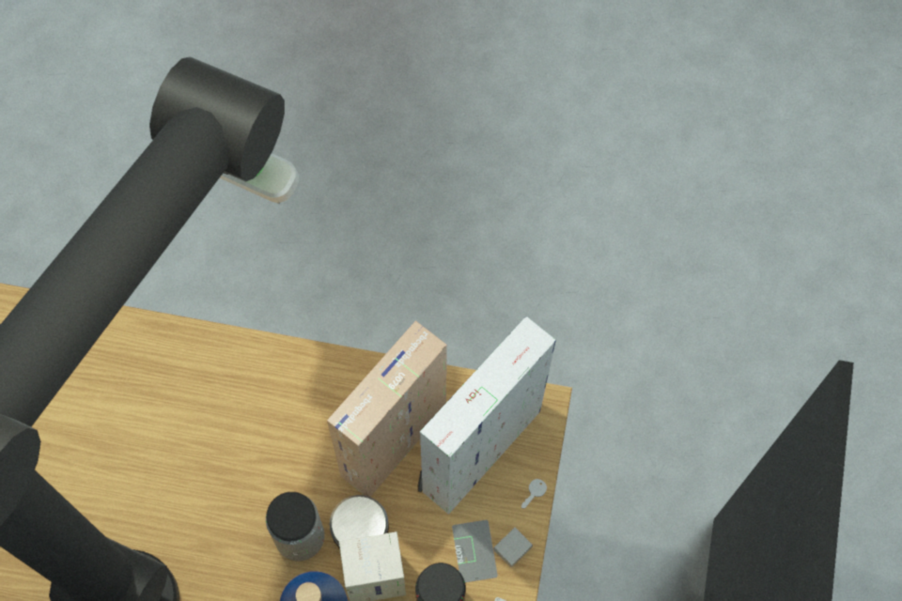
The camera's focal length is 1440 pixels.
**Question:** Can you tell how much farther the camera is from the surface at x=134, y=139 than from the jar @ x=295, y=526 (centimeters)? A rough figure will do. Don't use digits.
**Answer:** One hundred eleven centimetres.

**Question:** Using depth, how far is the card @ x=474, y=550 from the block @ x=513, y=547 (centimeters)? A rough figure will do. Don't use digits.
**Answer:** Six centimetres.

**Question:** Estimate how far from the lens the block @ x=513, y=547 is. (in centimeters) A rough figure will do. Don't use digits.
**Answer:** Two hundred seven centimetres.

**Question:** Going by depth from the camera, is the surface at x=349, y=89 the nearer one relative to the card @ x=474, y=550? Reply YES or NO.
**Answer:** NO.

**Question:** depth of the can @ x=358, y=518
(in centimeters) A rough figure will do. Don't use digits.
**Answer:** Two hundred seven centimetres.

